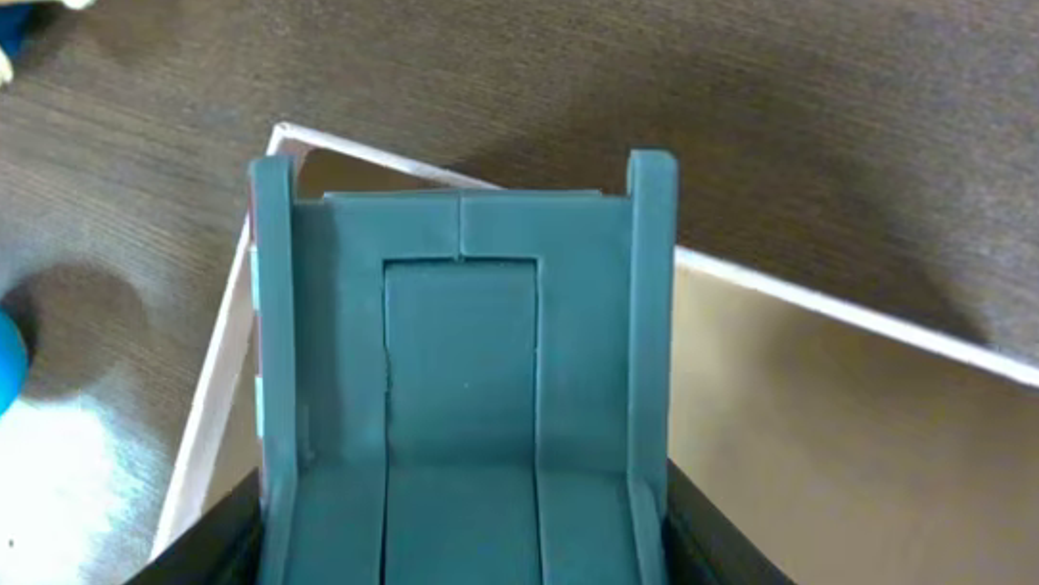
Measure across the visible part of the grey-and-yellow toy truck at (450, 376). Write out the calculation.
True size ≈ 5.1 cm
Opposite edges: (257, 376), (668, 376)
Size in the image = 668 - 257 = 411 px
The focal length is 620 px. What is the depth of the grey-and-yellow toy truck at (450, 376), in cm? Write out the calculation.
Depth = focal length * true size / size in the image = 620 * 5.1 / 411 = 7.7 cm
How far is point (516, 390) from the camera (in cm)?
8.0
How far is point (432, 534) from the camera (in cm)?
7.5
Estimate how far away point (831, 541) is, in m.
0.193
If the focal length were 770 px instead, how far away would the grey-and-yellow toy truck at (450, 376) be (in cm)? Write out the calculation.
Depth = focal length * true size / size in the image = 770 * 5.1 / 411 = 9.6 cm
